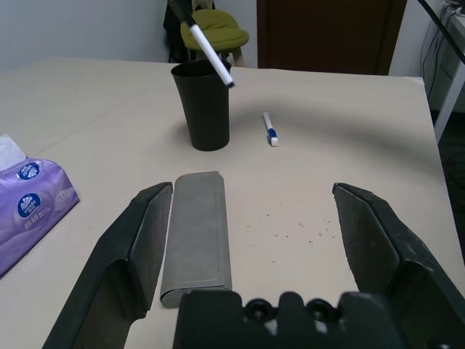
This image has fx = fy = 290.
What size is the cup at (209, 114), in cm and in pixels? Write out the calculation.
Physical span: about 13.1 cm
Endpoints: (194, 61), (219, 148)
Span in the image = sqrt((219 - 194)^2 + (148 - 61)^2) = 91 px
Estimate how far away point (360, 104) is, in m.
0.51
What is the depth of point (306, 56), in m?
2.15
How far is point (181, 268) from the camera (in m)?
0.23
